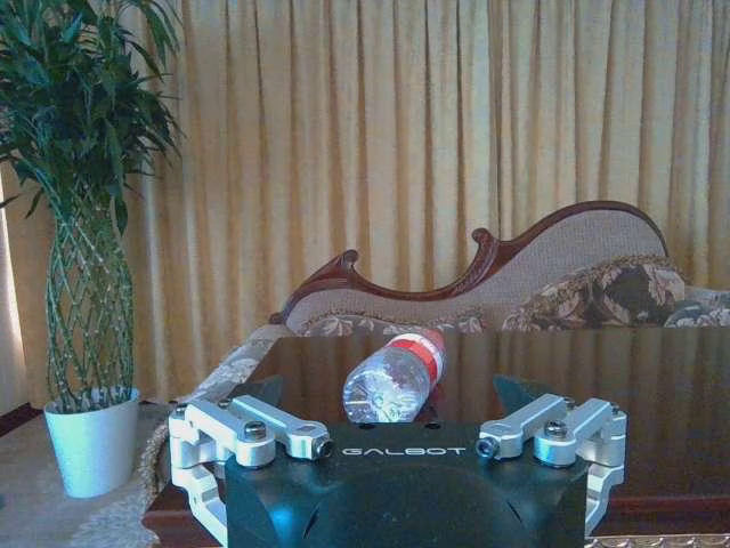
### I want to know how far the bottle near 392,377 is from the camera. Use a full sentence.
From where the picture was taken, the bottle near 392,377 is about 365mm away.

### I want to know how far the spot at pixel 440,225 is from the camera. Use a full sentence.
From where the picture was taken, the spot at pixel 440,225 is about 2375mm away.

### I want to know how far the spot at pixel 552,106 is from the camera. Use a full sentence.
From where the picture was taken, the spot at pixel 552,106 is about 2383mm away.

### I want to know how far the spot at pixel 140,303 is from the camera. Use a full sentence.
From where the picture was taken, the spot at pixel 140,303 is about 2365mm away.

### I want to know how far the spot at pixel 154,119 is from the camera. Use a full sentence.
From where the picture was taken, the spot at pixel 154,119 is about 1766mm away.

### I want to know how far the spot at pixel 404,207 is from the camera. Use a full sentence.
From where the picture was taken, the spot at pixel 404,207 is about 2387mm away.

